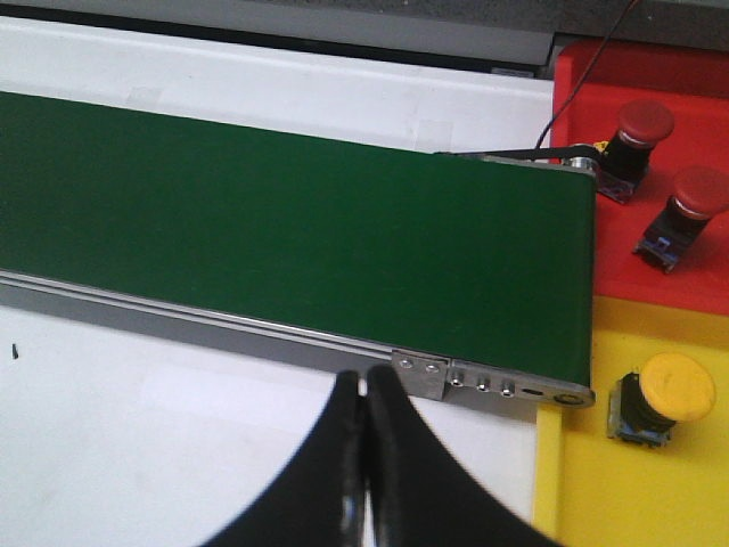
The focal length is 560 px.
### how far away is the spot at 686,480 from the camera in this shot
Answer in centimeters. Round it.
approximately 34 centimeters

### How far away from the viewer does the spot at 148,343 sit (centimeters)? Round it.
approximately 41 centimeters

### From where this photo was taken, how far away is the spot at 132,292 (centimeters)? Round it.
approximately 35 centimeters

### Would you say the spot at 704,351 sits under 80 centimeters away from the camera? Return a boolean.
true

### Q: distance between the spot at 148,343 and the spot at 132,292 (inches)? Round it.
approximately 3 inches

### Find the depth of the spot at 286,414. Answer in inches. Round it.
approximately 15 inches

